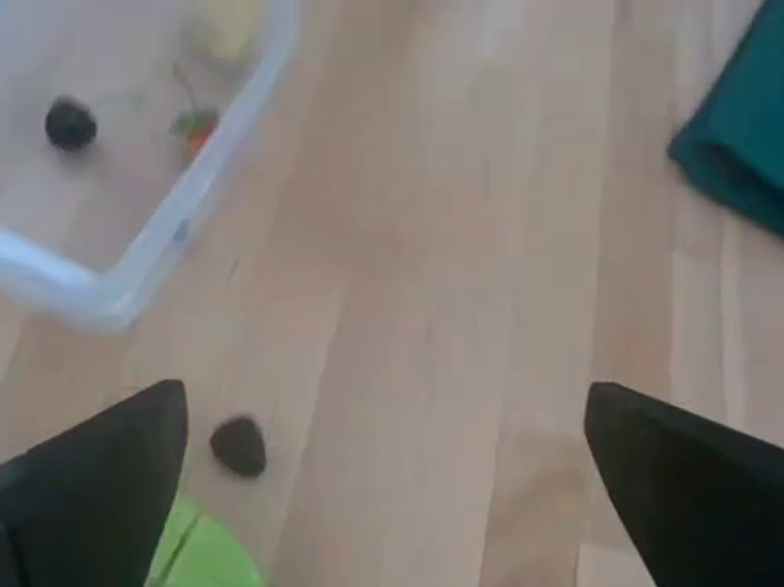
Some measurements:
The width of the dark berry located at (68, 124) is 2.5 centimetres.
